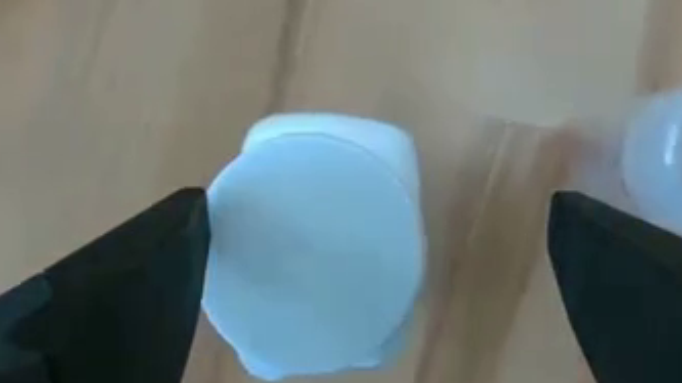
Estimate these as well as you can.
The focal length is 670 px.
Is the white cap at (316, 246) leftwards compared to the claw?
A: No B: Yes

B

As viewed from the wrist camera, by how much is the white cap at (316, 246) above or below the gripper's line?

down by 5 millimeters

